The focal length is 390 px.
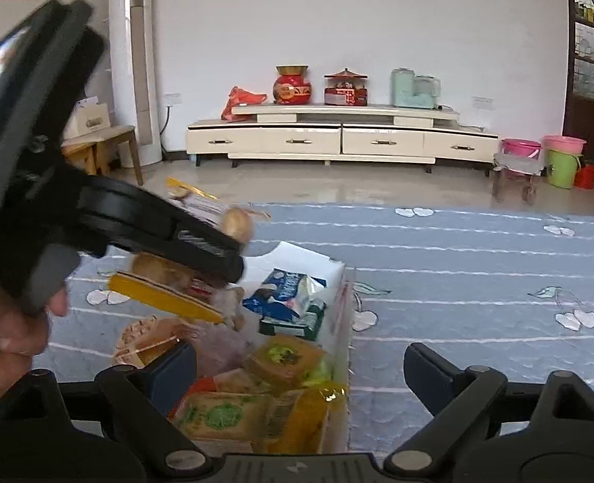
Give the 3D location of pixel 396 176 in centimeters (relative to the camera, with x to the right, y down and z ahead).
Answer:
(66.1, -43.5, 250.0)

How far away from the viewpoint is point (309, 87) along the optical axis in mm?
2555

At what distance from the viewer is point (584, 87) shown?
2.27m

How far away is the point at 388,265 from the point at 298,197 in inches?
68.05

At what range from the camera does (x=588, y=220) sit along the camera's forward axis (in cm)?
60.9

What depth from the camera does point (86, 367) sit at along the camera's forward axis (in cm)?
32.5

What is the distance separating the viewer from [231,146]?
105.15 inches

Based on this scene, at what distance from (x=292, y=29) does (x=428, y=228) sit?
2395 millimetres

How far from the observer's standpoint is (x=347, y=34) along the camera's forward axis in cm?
242.6

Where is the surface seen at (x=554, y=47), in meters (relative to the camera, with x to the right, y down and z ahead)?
(1.927, -1.498, 2.183)

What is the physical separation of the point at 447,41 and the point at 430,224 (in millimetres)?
2393

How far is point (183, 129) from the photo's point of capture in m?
2.85

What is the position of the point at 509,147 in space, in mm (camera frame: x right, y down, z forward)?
(1520, -692, 2432)

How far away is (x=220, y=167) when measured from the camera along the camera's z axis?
2814 millimetres

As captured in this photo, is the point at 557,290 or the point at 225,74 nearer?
the point at 557,290

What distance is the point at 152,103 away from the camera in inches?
101.94

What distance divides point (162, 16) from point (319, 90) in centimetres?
134.8

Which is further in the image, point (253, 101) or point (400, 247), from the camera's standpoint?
point (253, 101)

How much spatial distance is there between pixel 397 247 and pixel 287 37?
8.013 ft

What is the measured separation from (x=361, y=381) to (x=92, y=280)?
0.38 metres

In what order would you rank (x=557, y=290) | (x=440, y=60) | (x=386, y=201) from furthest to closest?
(x=440, y=60)
(x=386, y=201)
(x=557, y=290)

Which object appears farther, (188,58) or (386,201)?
(188,58)

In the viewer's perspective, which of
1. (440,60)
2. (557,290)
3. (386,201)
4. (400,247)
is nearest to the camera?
(557,290)
